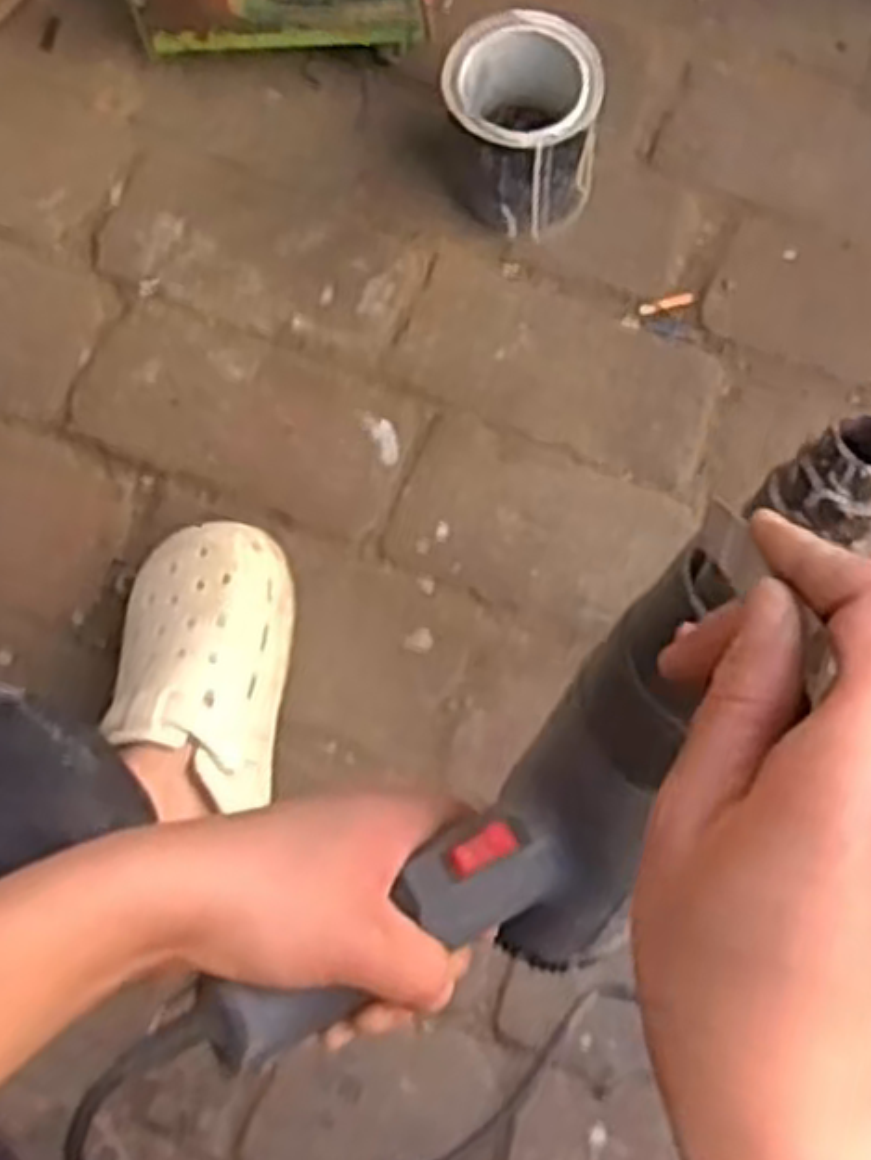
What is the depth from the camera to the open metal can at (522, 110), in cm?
94.5
